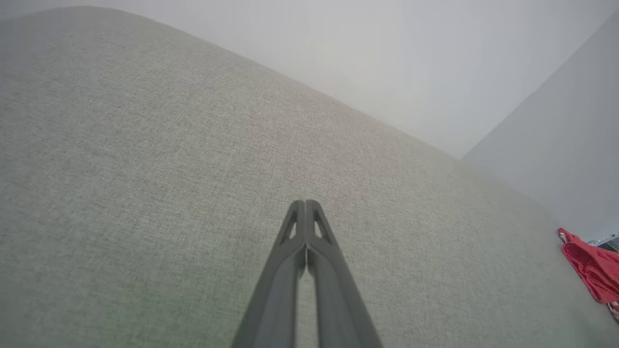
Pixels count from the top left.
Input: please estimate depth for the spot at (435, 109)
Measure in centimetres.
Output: Around 64.5cm
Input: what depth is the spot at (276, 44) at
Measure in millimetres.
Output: Around 556mm
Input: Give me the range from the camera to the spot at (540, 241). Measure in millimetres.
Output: Around 349mm
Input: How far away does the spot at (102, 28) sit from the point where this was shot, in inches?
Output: Around 11.3in
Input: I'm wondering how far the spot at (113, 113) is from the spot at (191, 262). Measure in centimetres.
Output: Around 14.7cm
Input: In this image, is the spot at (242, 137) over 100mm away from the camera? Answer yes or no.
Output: Yes
